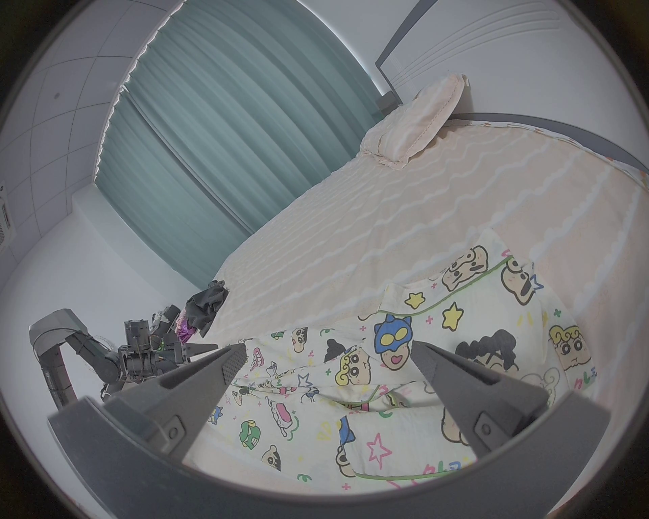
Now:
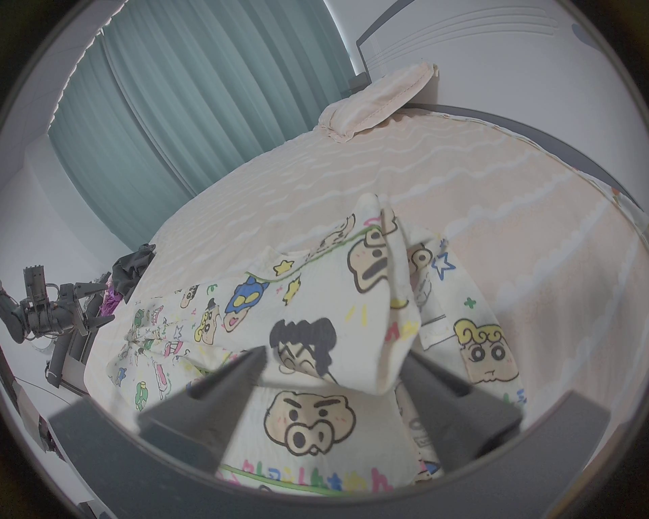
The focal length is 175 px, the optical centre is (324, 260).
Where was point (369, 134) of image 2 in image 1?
[422, 157]
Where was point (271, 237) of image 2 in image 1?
[373, 274]
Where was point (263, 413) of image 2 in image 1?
[438, 424]
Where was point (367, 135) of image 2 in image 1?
[420, 158]
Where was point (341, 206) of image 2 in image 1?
[433, 240]
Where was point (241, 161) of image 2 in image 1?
[291, 196]
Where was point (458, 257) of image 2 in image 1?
[544, 277]
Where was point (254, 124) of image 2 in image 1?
[297, 159]
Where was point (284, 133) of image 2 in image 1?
[326, 163]
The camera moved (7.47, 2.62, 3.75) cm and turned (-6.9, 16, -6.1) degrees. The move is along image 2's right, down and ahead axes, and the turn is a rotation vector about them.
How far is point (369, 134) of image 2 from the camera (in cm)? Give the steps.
Match in image 1: (422, 157)
Lens distortion: too large to triangulate
Estimated depth ~ 42.1 cm
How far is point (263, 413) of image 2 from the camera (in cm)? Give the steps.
Match in image 1: (438, 424)
Lens distortion: too large to triangulate
Estimated depth ~ 7.3 cm
